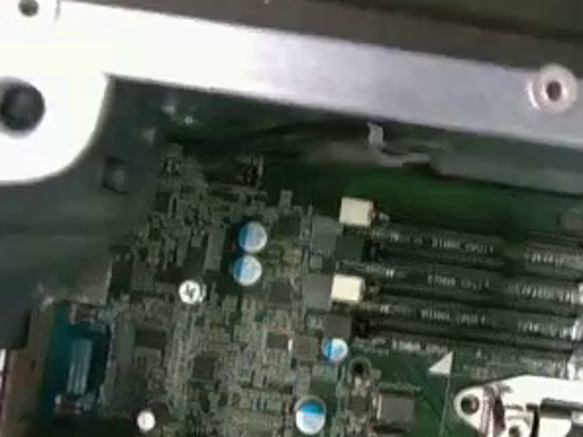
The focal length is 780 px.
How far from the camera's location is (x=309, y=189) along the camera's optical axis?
0.732 feet

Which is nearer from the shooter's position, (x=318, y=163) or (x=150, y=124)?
(x=150, y=124)

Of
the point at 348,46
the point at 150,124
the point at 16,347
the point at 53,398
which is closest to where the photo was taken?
the point at 348,46

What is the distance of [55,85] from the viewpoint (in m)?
0.07

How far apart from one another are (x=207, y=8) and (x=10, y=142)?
2.2cm

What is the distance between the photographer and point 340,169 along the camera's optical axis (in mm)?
222

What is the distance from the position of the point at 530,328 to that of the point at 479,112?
16.1 centimetres

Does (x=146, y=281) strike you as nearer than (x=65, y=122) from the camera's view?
No

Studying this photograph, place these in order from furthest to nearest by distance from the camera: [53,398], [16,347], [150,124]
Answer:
[53,398] > [16,347] > [150,124]

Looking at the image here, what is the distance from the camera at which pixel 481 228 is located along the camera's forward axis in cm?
22.1

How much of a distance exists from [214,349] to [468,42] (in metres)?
0.16

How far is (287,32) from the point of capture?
7.4 cm

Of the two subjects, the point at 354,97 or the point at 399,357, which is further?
the point at 399,357

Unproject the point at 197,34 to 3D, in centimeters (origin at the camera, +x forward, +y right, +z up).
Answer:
(7.4, -0.9, 1.7)

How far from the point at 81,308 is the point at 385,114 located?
0.16m

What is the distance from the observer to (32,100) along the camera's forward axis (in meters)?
0.08

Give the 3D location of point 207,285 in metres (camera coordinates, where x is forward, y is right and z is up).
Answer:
(0.223, -0.023, -0.018)

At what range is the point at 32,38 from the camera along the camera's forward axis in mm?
74

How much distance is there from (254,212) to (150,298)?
3.7 centimetres

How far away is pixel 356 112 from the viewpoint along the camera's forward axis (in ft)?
0.24

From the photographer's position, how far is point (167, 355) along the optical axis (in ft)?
0.73

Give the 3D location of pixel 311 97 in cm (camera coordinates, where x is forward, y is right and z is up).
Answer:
(7.4, 0.2, 1.2)

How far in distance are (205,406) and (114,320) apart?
35mm
